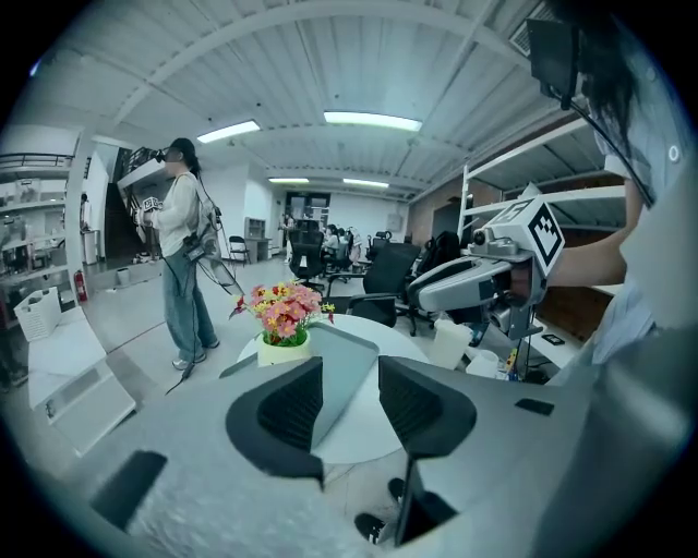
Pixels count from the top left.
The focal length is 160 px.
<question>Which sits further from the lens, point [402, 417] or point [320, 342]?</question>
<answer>point [320, 342]</answer>
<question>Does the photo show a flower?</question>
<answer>yes</answer>
